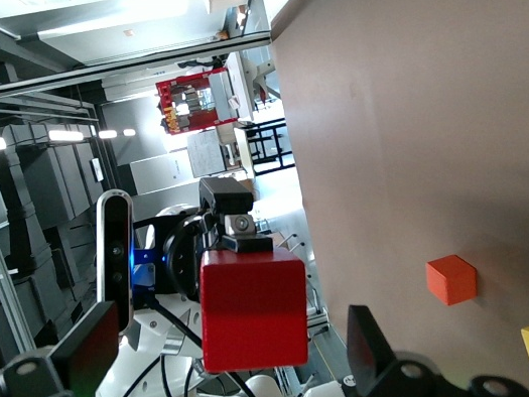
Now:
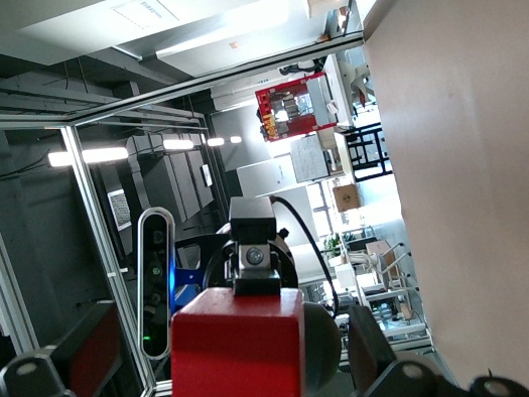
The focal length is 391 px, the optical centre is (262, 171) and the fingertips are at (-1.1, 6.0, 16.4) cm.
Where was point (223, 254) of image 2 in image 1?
[185, 231]
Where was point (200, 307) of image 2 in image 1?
[217, 261]
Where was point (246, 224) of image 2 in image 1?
[227, 198]
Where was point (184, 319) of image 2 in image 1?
[213, 269]
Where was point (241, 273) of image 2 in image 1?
[233, 237]
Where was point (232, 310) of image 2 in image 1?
[244, 261]
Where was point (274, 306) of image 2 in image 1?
[272, 258]
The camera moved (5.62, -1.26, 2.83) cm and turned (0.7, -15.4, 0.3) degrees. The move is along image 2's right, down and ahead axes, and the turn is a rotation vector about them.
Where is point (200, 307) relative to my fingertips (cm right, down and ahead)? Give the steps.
In image 1: (217, 261)
Lens distortion: small
Corrected for the turn = (217, 261) rotated by (-0.7, 15.4, -0.3) degrees = (323, 267)
Parallax in x = 323 − 200 = 123 px
Pixels from centre = 323 − 262 = 61 px
Depth = (focal length × move right − pixels from centre × move ahead) ÷ parallax = (391 × 5.62 − 61 × 2.83) ÷ 123 = (2197.42 − 172.63) ÷ 123 = 2024.79 ÷ 123 = 16.5 cm
Right of the camera = (x − centre x) × depth ÷ focal length = (200 − 262) × 16.5 ÷ 391 = -2.6 cm
Down from the camera = (y − centre y) × depth ÷ focal length = (307 − 171) × 16.5 ÷ 391 = 5.7 cm
Offset = (right, down, depth) − fingertips = (-2.6, 5.7, 16.5) − (-1.1, 6.0, 16.4) = (-1.5, -0.3, 0.1) cm
Is that point where the fingertips would close? yes
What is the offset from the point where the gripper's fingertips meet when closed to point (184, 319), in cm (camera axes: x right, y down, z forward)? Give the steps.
In image 1: (213, 269)
Lens distortion: small
Corrected for the turn = (213, 269) rotated by (-0.7, 15.4, -0.3) degrees = (319, 274)
Parallax in x = 319 − 184 = 135 px
Pixels from centre = 319 − 262 = 57 px
Depth = (focal length × move right − pixels from centre × move ahead) ÷ parallax = (391 × 5.62 − 57 × 2.83) ÷ 135 = (2197.42 − 161.31) ÷ 135 = 2036.11 ÷ 135 = 15.1 cm
Right of the camera = (x − centre x) × depth ÷ focal length = (184 − 262) × 15.1 ÷ 391 = -3.0 cm
Down from the camera = (y − centre y) × depth ÷ focal length = (319 − 171) × 15.1 ÷ 391 = 5.7 cm
Offset = (right, down, depth) − fingertips = (-3.0, 5.7, 15.1) − (-1.1, 6.0, 16.4) = (-1.9, -0.3, -1.3) cm
Is that point where the fingertips would close? yes
